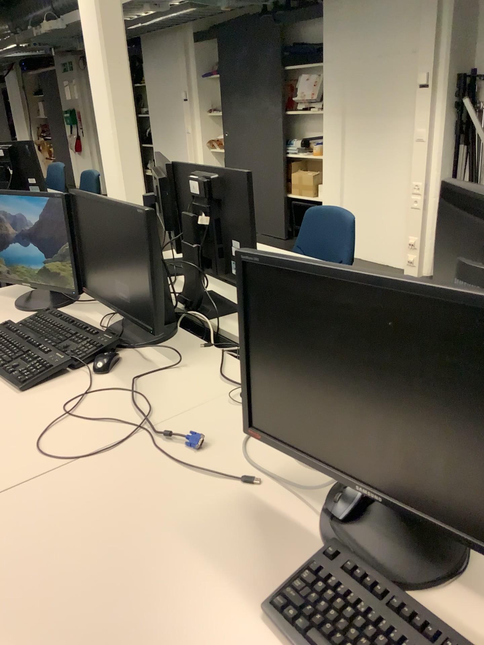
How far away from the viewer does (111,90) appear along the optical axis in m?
3.37

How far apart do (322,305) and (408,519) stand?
0.41 m

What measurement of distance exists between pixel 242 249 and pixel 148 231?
64 cm

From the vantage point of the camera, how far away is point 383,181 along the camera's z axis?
445cm

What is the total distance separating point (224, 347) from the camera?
168 centimetres

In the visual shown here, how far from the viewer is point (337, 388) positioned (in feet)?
2.75

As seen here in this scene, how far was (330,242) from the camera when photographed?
100.0 inches

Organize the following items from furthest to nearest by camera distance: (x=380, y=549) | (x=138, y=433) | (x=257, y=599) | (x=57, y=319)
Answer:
(x=57, y=319) → (x=138, y=433) → (x=380, y=549) → (x=257, y=599)

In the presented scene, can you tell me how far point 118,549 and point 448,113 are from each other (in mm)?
3969

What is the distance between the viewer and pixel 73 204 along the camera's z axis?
1839 millimetres

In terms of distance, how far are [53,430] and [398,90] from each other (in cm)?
382

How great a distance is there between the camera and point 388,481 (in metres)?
0.81

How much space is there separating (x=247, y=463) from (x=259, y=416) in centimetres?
19

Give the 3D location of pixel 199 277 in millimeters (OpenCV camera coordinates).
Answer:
(-169, -155, 2160)

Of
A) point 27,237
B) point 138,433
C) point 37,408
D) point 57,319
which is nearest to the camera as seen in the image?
point 138,433

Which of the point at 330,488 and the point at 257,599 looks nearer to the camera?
the point at 257,599

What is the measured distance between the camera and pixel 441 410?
0.72 metres

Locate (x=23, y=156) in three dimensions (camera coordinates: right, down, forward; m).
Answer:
(-1.55, -1.13, 3.79)

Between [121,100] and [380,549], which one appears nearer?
[380,549]

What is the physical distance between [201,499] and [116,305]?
82cm

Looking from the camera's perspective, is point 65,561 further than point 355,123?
No

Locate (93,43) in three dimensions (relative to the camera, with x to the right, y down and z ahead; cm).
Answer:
(-93, -172, 338)

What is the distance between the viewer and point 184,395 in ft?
4.57
